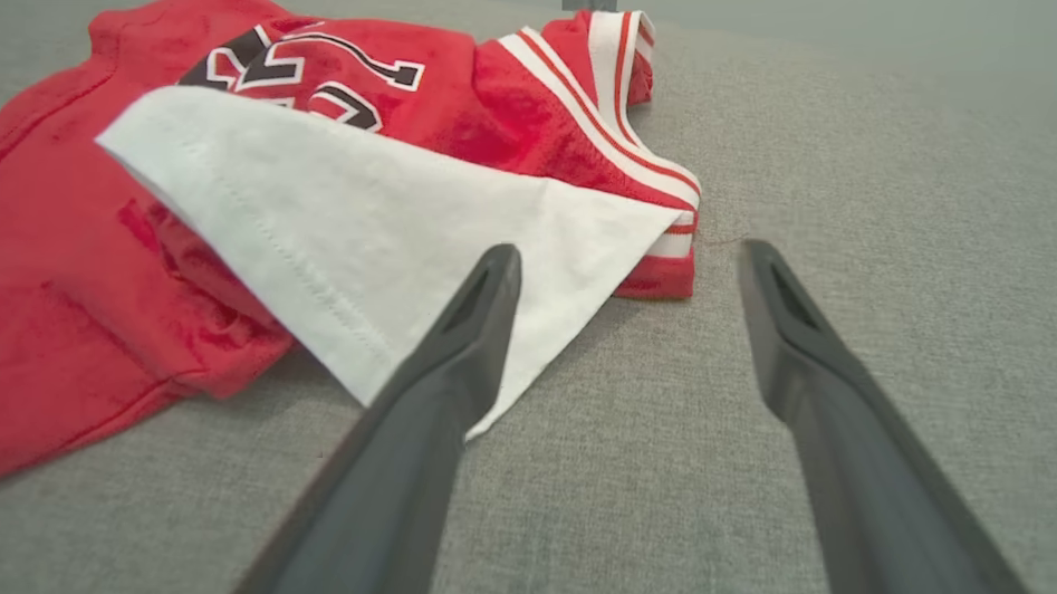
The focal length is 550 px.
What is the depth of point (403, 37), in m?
0.219
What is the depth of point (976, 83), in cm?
40.4
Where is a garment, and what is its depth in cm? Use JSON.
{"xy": [75, 313], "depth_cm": 17.0}
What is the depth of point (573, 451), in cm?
17.3
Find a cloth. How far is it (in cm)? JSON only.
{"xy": [347, 220], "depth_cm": 16.3}
